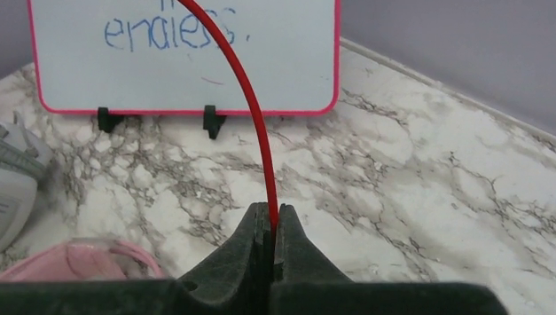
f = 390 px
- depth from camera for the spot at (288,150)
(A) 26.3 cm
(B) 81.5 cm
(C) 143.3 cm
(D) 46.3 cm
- (D)
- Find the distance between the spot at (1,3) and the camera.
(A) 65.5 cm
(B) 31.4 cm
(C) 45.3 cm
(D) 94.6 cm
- (A)
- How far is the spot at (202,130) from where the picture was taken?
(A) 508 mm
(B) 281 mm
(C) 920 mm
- (A)
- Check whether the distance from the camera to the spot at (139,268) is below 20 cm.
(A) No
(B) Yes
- (A)
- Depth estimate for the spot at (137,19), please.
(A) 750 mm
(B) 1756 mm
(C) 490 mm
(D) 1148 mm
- (C)
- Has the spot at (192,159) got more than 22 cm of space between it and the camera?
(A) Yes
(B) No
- (A)
